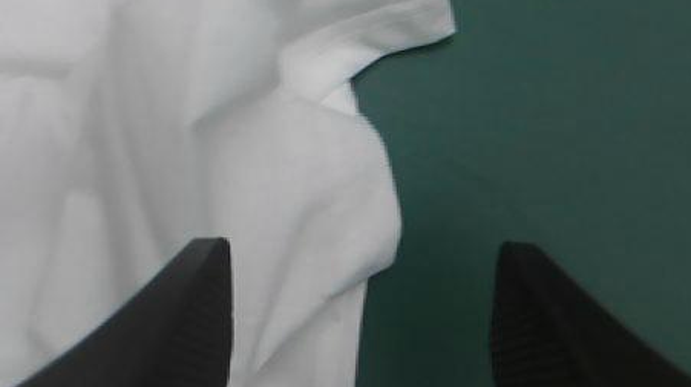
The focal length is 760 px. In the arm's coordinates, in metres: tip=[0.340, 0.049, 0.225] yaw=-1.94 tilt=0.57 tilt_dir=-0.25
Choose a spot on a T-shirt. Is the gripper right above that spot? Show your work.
T-shirt: pixel (180, 101)
Going straight down, the gripper lands at: (385, 271)
Offset right in the image ≈ -0.058 m
Offset up in the image ≈ 0.048 m
Image right, in the arm's axes = (cos(yaw), sin(yaw)) = (cos(-1.94), sin(-1.94)) = (-0.361, -0.933)
Image up, in the arm's axes = (-sin(yaw), cos(yaw)) = (0.933, -0.361)
Move = offset right × image right + offset up × image up = -0.058 × (-0.361, -0.933) + 0.048 × (0.933, -0.361) = (0.066, 0.037) m
New position = tip + move = (0.340, 0.049) + (0.066, 0.037) = (0.406, 0.086) m
Distance to move = √(0.066² + 0.037²) = 0.076 m
Lined up (within 0.02 m)? 0.076 ≥ 0.02, so no
